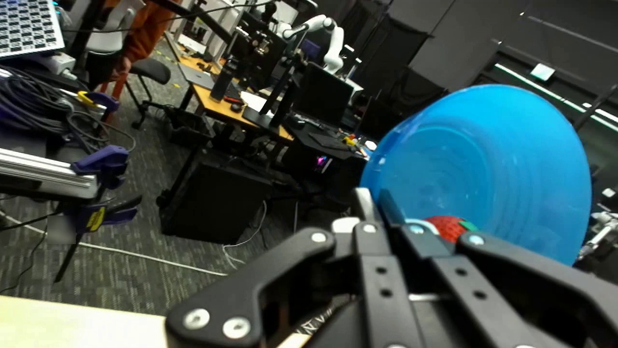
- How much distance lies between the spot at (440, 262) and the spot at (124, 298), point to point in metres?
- They're about 1.74 m apart.
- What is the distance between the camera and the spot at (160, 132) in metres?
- The spot at (160, 132) sits about 3.03 m away.
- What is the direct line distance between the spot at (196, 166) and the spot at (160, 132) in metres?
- Somewhere around 1.36 m.
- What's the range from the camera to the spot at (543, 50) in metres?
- Looks like 4.59 m.
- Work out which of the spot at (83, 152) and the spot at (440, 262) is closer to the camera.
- The spot at (440, 262) is closer to the camera.
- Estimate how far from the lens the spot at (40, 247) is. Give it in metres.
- Depth: 1.49 m.
